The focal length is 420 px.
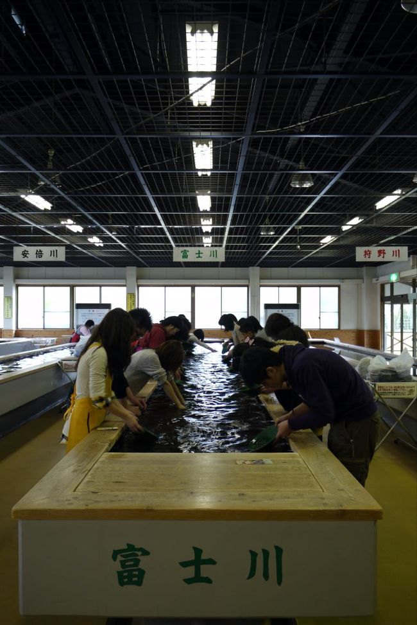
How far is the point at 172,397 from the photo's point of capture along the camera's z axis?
3.82 m

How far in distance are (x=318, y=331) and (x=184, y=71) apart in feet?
49.5

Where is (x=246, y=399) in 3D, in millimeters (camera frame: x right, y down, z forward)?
(400, 930, 4461)

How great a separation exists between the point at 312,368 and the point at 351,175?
608cm

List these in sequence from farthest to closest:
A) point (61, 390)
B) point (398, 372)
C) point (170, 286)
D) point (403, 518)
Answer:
1. point (170, 286)
2. point (61, 390)
3. point (398, 372)
4. point (403, 518)

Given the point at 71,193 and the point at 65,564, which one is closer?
the point at 65,564

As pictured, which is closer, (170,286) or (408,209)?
(408,209)

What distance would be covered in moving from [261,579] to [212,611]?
0.23m

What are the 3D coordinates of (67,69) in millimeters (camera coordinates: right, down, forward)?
(-1450, -2498, 4312)

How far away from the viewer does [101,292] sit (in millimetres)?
18438

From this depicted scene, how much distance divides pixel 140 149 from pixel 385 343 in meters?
14.3

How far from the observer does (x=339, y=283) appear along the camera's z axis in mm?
18016

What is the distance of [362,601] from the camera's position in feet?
5.22

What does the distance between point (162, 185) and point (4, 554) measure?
6.20 m

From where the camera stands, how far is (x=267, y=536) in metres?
1.59

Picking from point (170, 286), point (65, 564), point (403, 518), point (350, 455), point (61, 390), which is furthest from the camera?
point (170, 286)

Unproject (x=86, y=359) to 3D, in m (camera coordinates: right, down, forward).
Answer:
(-0.72, 0.28, 2.46)

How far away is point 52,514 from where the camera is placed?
5.14 feet

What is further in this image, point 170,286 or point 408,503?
point 170,286

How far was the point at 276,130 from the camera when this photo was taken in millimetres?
5355

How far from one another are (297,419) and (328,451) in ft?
1.05

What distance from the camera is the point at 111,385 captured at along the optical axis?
2.58 metres

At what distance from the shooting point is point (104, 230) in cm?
1120
